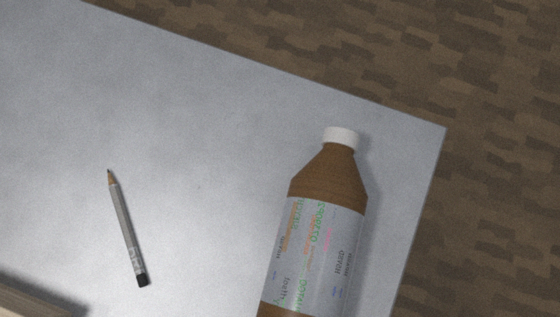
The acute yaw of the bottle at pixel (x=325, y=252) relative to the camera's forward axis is 13 deg.
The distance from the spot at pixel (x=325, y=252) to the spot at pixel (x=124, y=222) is 176 mm.
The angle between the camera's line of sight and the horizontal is 77 deg.
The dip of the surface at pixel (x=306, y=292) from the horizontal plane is 2 deg.
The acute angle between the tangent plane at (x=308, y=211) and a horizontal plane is 25 deg.
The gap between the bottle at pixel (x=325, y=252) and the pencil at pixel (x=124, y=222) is 97 mm.
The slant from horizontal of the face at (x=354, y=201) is 38 deg.
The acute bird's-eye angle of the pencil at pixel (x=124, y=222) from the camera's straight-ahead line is 22 deg.
